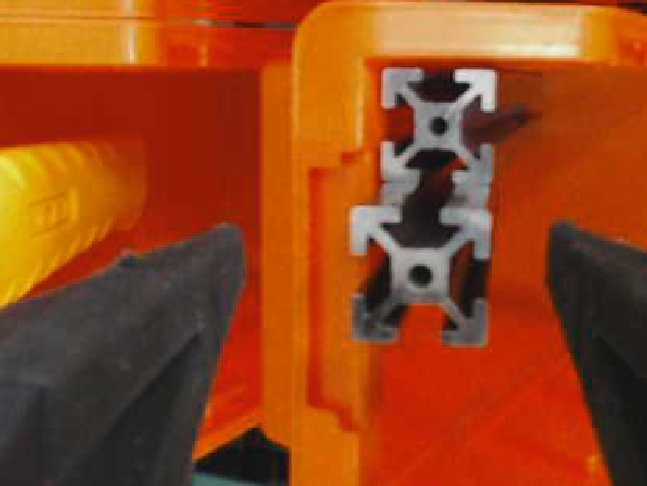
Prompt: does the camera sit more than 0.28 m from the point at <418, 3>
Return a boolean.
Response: false

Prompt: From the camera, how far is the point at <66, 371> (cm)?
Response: 9.2 cm

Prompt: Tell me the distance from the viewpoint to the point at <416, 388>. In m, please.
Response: 0.248 m

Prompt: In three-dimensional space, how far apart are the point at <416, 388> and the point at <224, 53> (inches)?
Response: 3.7 in

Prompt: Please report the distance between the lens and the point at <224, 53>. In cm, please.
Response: 24.3 cm

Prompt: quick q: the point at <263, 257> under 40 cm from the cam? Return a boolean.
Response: true

